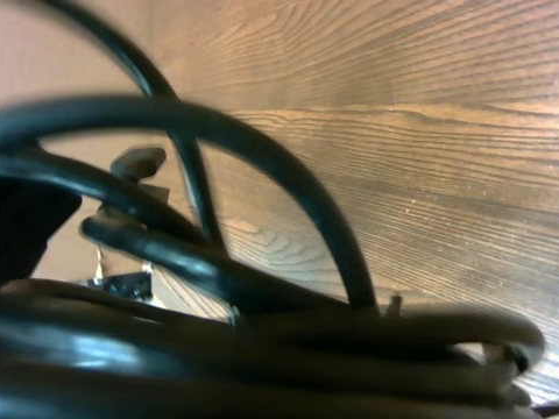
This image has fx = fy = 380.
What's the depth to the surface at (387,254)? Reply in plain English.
Seen from the camera, the surface at (387,254) lies at a depth of 35.7cm.
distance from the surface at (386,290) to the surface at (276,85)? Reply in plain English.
The estimated distance from the surface at (276,85) to the surface at (386,290) is 29.0cm.
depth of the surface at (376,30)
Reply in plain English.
The camera sees the surface at (376,30) at a depth of 35.2cm.
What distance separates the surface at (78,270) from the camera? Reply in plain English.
The surface at (78,270) sits 87.6cm from the camera.
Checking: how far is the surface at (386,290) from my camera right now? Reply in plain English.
The distance between the lens and the surface at (386,290) is 36.1cm.
